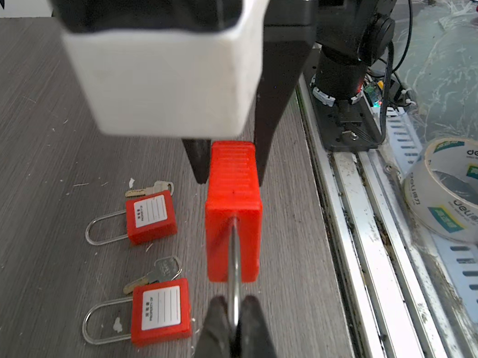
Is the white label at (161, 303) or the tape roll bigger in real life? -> tape roll
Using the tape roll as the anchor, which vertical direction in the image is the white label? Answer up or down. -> down
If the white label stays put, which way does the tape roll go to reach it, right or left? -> left
